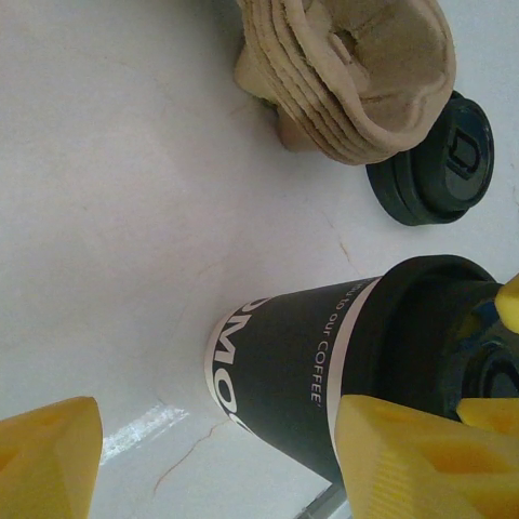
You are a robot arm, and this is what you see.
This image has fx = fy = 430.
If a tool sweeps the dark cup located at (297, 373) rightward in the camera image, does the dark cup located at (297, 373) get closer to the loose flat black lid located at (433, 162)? Yes.
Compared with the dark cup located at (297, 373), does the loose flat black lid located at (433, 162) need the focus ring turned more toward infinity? Yes.
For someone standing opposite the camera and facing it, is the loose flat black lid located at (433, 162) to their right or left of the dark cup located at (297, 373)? Left.
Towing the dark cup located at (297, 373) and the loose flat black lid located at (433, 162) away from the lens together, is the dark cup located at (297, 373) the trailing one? Yes.
